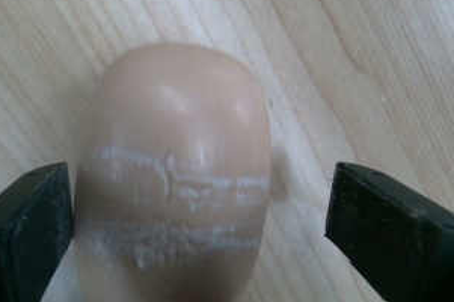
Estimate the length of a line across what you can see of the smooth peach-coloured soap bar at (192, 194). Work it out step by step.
Actual size ≈ 5.2 cm
Endpoints: (77, 175), (266, 207)
Apparent size = √((266 - 77)² + (207 - 175)²) = 192 px
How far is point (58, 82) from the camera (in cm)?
10.7
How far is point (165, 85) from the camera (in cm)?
8.1
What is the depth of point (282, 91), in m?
0.114
